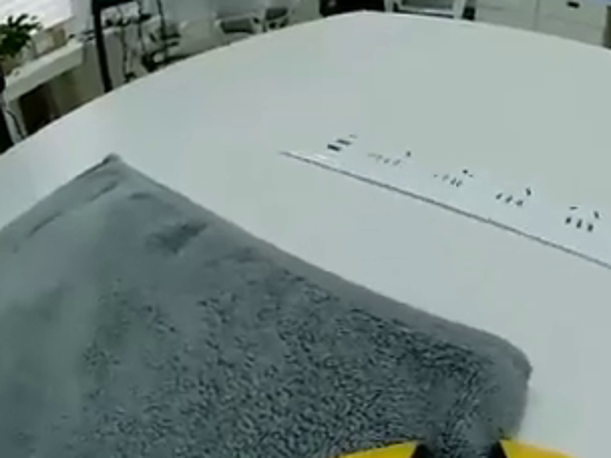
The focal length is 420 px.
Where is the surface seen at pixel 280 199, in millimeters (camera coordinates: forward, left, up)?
(255, 15, 17)

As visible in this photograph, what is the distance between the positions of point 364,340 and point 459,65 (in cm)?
41.6

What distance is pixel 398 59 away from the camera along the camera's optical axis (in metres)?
0.495

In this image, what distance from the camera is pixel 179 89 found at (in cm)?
52.0

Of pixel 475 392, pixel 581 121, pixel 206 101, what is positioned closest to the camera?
pixel 475 392

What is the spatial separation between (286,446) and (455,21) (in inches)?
32.26

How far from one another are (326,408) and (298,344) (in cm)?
2.9

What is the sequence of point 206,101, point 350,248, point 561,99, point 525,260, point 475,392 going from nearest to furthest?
point 475,392 → point 525,260 → point 350,248 → point 561,99 → point 206,101

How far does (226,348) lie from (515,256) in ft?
0.447

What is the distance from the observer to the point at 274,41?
0.685 metres

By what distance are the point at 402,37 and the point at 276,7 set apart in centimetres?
313.4

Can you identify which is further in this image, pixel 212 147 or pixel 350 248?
pixel 212 147

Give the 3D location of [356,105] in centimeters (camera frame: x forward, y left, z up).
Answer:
(36.8, -4.1, 11.0)

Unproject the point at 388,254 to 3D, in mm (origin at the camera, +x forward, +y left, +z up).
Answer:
(199, -40, -12)

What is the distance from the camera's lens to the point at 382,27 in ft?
2.301

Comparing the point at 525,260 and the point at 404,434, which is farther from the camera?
the point at 525,260

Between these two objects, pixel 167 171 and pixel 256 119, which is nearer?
pixel 167 171

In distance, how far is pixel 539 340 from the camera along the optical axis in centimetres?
14.3

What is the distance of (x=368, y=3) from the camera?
7.282 feet

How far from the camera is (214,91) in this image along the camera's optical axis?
476mm

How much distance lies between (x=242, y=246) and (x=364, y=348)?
8.9 cm

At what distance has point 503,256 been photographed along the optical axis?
18.4 cm

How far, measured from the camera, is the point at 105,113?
0.510m
